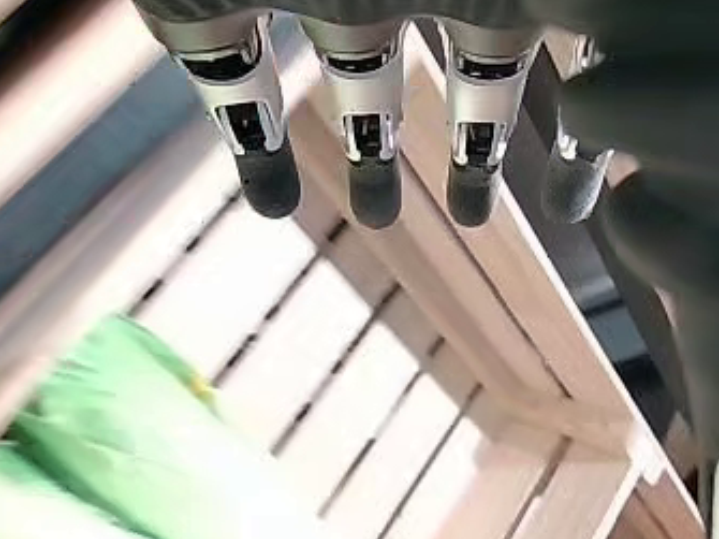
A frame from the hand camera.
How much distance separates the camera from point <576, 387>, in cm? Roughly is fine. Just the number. 53
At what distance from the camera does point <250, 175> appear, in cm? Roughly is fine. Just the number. 16
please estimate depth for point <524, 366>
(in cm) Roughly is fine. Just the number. 55
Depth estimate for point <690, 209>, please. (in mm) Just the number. 60
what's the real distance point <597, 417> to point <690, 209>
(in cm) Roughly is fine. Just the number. 52
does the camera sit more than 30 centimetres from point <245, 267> Yes
